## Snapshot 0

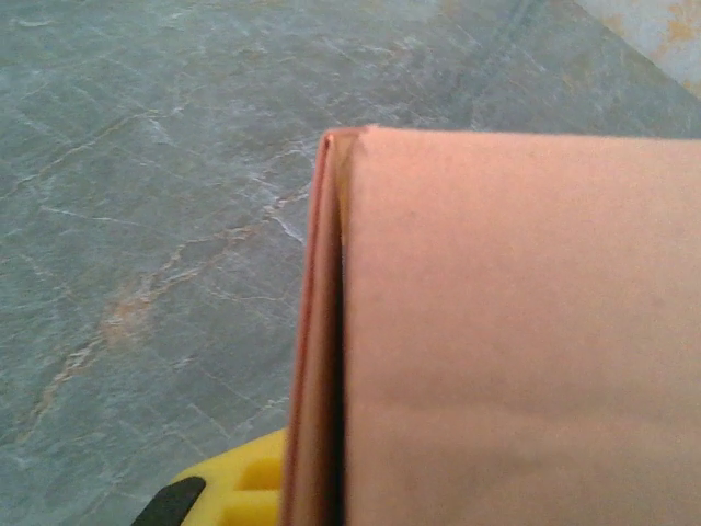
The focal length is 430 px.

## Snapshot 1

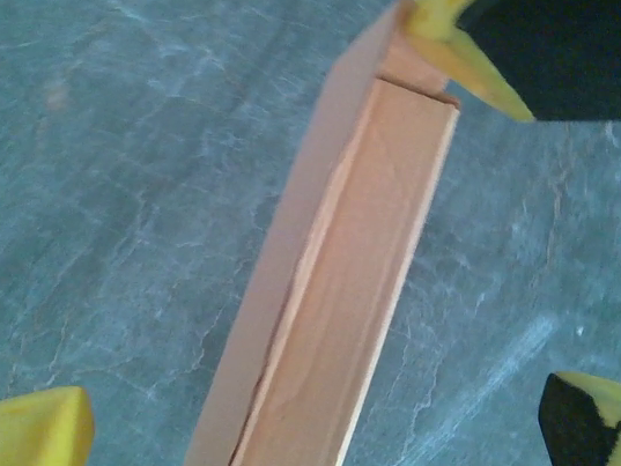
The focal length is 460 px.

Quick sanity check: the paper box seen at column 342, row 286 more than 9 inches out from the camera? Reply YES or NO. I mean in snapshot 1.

NO

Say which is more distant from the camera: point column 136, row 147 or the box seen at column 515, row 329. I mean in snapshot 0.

point column 136, row 147

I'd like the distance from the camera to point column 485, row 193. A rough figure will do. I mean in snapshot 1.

That's 10 inches.

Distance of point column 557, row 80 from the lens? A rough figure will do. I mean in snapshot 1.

I'd estimate 4 inches.

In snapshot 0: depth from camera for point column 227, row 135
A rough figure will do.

7 inches.

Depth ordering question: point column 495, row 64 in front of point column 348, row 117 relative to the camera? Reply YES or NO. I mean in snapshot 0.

NO

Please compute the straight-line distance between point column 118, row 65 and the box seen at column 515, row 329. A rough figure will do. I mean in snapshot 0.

Close to 8 inches.

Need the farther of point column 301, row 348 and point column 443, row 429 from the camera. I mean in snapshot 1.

Point column 443, row 429 is the more distant one.

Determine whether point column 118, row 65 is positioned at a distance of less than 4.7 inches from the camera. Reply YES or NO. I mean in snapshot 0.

NO

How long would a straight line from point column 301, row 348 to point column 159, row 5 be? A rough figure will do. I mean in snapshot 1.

Around 9 inches, point to point.

